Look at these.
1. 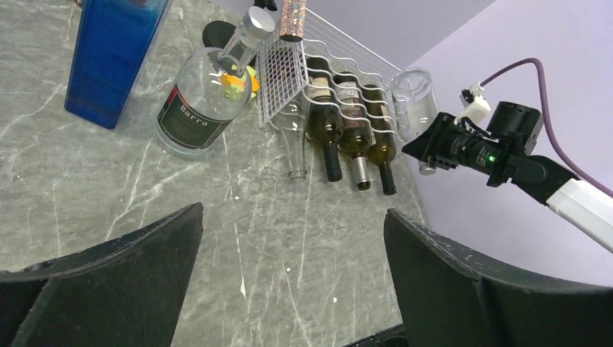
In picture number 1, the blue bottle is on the left.
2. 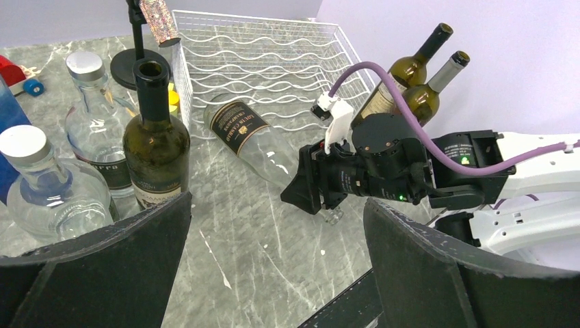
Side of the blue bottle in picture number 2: left.
